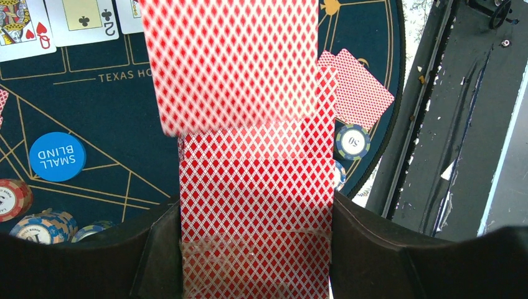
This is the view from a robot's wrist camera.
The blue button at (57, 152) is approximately 0.05 m in width.
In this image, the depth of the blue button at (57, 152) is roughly 0.27 m.
